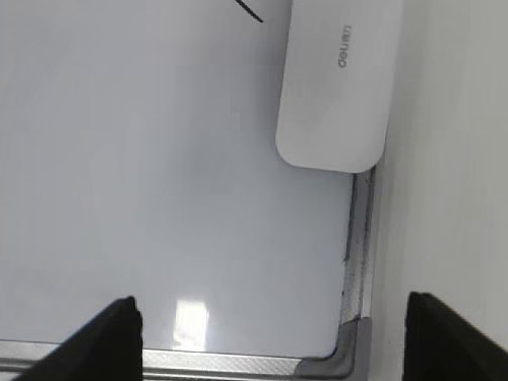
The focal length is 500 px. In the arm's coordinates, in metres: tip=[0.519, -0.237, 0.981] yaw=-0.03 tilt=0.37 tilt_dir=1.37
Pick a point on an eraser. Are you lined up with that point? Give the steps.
Eraser: at (341, 82)
Spot straight below the gripper: (247, 248)
Error right in the image: about 0.054 m
Error up in the image: about 0.097 m
Image right, in the arm's axes = (cos(yaw), sin(yaw)) = (cos(-0.03), sin(-0.03)) = (1.000, -0.030)
Image up, in the arm's axes = (-sin(yaw), cos(yaw)) = (0.030, 1.000)
Move = error right * image right + error up * image up = 0.054 * (1.000, -0.030) + 0.097 * (0.030, 1.000) = (0.057, 0.095) m
New position = tip + move = (0.519, -0.237) + (0.057, 0.095) = (0.576, -0.142) m
Distance to move = sqrt(0.057^2 + 0.095^2) = 0.111 m
Lined up (within 0.02 m)? 0.111 >= 0.02, so no
